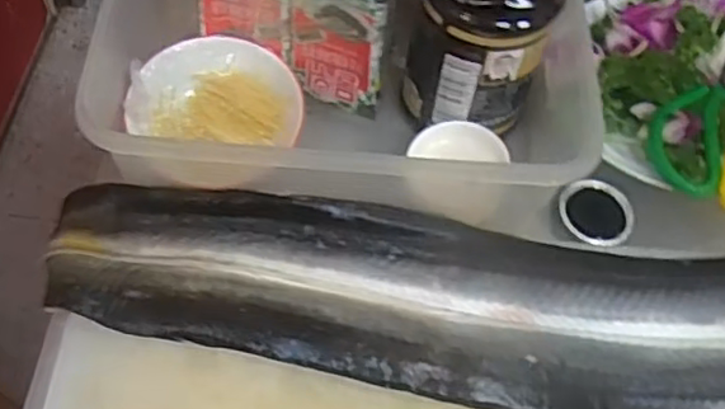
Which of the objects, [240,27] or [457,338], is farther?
[240,27]

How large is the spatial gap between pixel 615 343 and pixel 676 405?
5.0 centimetres

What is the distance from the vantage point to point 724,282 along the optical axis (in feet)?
1.847

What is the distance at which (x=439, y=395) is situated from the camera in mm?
510

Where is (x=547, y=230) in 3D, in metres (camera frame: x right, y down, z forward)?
(0.139, 0.019, 0.600)

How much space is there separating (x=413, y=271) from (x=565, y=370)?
116 mm

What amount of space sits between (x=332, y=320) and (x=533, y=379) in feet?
0.441

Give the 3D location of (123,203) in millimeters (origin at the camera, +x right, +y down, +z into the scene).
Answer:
(-176, 0, 566)

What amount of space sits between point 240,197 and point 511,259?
19.5 cm

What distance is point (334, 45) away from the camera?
585mm

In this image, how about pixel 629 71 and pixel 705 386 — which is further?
pixel 629 71

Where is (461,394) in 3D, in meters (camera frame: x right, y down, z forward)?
(0.063, 0.121, 0.511)

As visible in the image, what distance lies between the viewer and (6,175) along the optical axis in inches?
58.15

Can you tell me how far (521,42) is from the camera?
543mm

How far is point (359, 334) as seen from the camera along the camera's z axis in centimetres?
51.5

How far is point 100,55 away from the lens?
1.713ft

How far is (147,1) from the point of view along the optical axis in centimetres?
61.5

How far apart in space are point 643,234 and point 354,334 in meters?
0.241

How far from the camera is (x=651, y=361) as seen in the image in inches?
20.61

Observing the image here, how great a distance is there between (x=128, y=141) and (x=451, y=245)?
9.24 inches

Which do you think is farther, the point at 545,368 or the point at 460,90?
the point at 460,90
